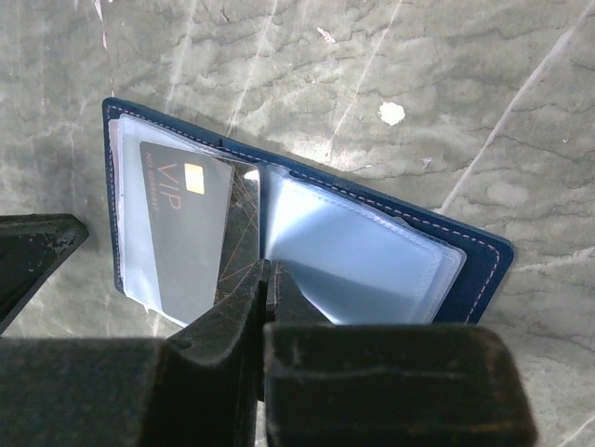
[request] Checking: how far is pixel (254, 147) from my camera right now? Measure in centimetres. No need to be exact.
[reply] 14 cm.
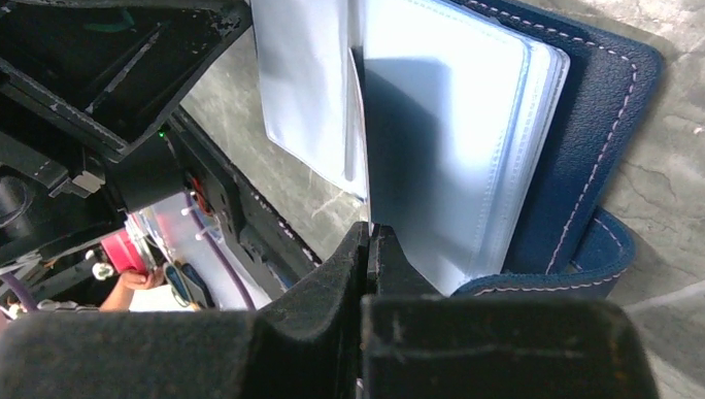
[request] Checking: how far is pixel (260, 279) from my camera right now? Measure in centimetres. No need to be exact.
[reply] 40 cm.
